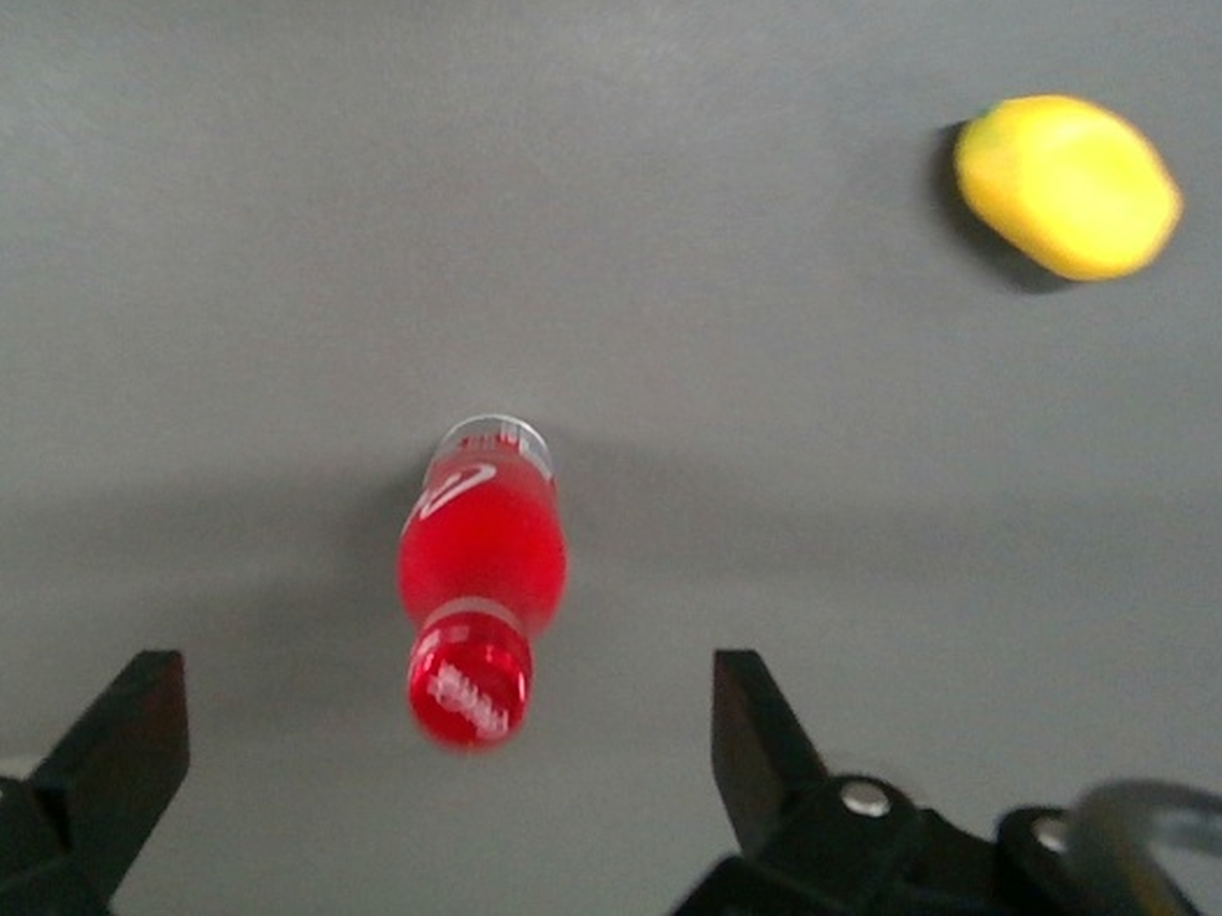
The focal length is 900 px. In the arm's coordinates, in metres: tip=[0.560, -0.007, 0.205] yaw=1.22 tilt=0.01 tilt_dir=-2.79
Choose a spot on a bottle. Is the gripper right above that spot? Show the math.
Bottle: at (481, 557)
Where the gripper would land: (463, 522)
Offset right in the image ≈ 0.005 m
Offset up in the image ≈ -0.006 m
Image right, in the arm's axes = (cos(yaw), sin(yaw)) = (cos(1.22), sin(1.22)) = (0.344, 0.939)
Image up, in the arm's axes = (-sin(yaw), cos(yaw)) = (-0.939, 0.344)
Move = offset right * image right + offset up * image up = 0.005 * (0.344, 0.939) + (-0.006) * (-0.939, 0.344) = (0.007, 0.003) m
Target = tip + move = (0.560, -0.007) + (0.007, 0.003) = (0.567, -0.004) m
Length of the move = sqrt(0.007^2 + 0.003^2) = 0.008 m
Lined up (within 0.02 m)? 0.008 < 0.02, so yes
